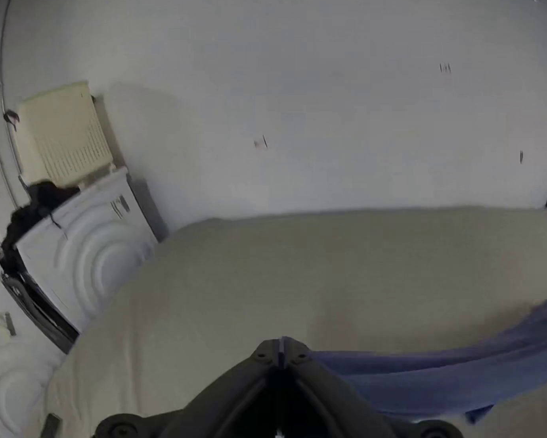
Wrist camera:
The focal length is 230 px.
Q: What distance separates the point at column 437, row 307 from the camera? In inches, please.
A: about 12.6 in
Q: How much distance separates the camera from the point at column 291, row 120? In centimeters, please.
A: about 70.5 cm
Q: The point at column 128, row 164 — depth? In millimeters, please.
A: about 978 mm
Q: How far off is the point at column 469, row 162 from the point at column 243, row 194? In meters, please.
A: about 0.858 m
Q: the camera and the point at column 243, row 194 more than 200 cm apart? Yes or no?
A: no
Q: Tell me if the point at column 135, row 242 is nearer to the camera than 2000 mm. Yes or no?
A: yes
